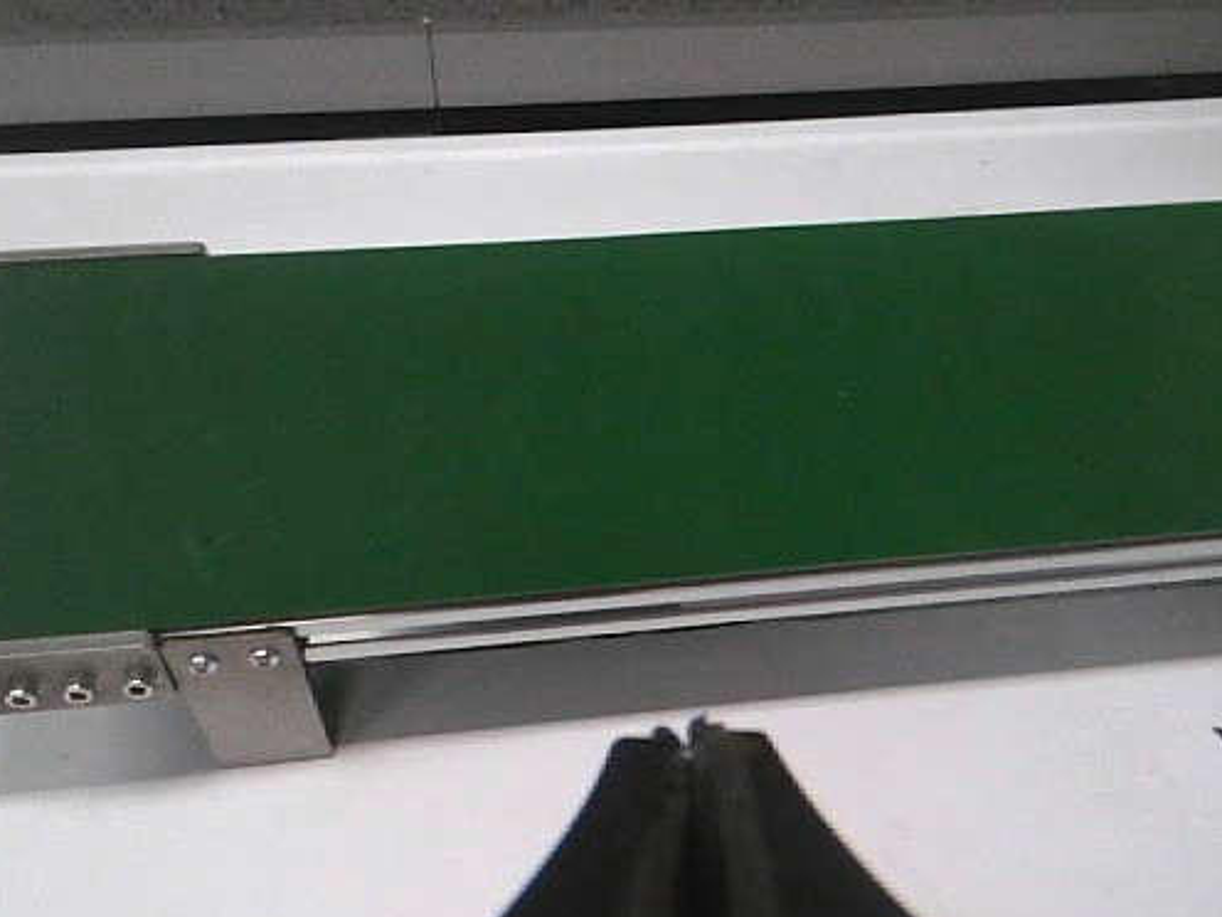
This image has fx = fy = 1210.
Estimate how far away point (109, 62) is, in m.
0.529
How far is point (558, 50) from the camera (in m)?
0.560
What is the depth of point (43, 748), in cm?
37.1
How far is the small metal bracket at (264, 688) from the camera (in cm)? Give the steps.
Physical span ≈ 3.5 cm
Edges: (193, 712), (306, 675)
Span in pixels = √((306 - 193)² + (712 - 675)²) = 119 px
Depth = focal length × physical span / span in pixels = 1210 × 3.5 / 119 = 35.6 cm
